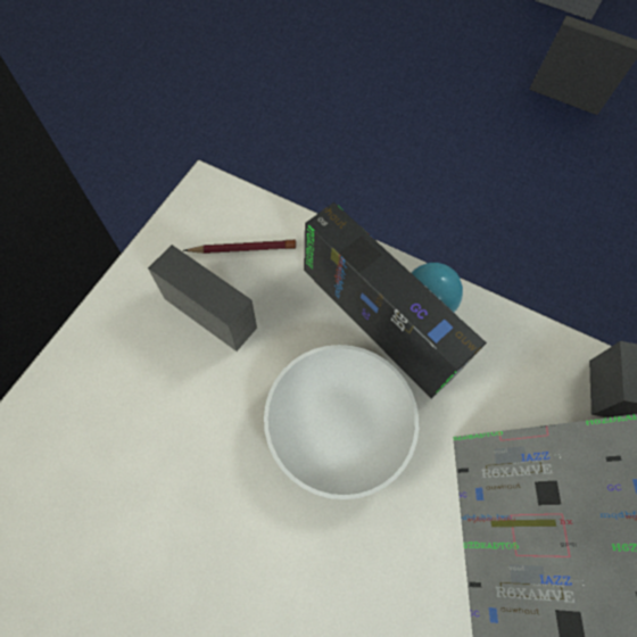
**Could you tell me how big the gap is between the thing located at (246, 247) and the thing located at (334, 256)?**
About 0.022 metres.

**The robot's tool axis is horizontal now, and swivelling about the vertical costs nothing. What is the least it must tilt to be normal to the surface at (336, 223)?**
About 90°.

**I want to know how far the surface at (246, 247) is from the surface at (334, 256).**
About 0.109 metres.

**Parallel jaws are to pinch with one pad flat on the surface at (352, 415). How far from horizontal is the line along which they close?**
About 90°.

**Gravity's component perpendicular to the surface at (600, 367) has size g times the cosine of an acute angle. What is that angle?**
About 90°.

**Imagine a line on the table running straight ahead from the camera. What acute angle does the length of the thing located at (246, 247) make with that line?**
About 80°.

